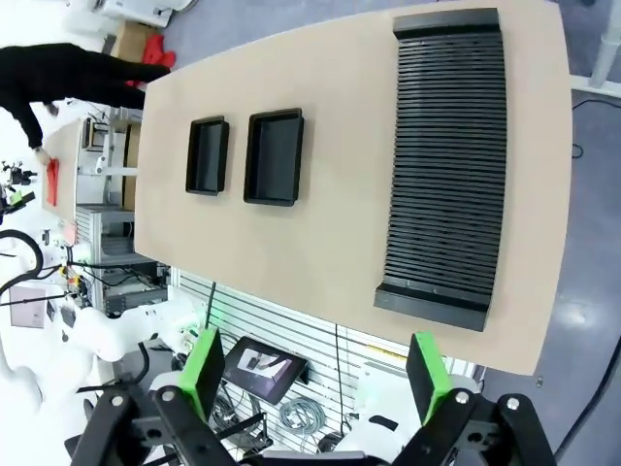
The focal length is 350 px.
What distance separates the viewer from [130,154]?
208.7 cm

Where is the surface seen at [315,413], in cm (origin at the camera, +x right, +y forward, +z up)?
(1.4, 84.8, -45.3)

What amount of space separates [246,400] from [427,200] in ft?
2.785

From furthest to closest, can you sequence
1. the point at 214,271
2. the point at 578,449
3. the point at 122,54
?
the point at 122,54 > the point at 578,449 > the point at 214,271

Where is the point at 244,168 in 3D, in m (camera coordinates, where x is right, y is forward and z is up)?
(-0.152, 0.773, 0.168)

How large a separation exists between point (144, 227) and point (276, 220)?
592mm

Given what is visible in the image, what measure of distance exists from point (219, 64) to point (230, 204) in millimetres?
381

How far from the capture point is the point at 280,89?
2.287 feet

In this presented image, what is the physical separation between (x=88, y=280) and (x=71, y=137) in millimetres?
867

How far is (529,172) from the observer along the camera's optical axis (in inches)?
17.01

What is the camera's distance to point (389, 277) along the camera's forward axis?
1.824 feet

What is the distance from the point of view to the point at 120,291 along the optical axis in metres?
2.060

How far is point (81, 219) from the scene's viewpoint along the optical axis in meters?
1.885

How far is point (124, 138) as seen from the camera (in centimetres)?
216.6

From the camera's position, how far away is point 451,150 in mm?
484

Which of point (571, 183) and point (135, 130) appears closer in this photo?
point (571, 183)

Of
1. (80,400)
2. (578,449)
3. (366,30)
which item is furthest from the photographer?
(80,400)

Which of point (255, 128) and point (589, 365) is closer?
point (255, 128)

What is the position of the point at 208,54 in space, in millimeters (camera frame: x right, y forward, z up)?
(-738, 2183, 1347)

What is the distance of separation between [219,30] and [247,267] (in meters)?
2.113

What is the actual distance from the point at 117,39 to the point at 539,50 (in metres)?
3.249

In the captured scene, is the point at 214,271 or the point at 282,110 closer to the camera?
the point at 282,110

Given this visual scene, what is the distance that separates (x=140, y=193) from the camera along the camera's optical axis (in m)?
1.076
